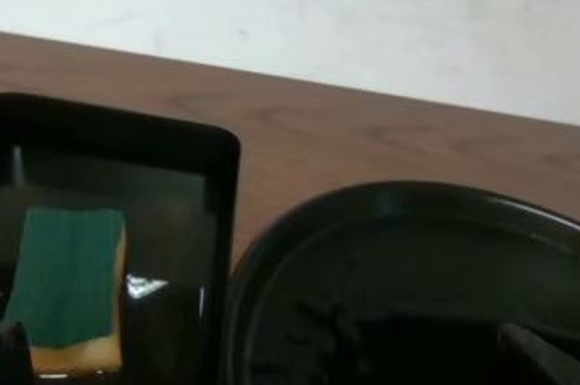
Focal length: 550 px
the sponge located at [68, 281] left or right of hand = left
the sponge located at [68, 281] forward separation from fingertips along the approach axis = 152 mm
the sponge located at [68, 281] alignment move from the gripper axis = 96 mm to the left and 106 mm down
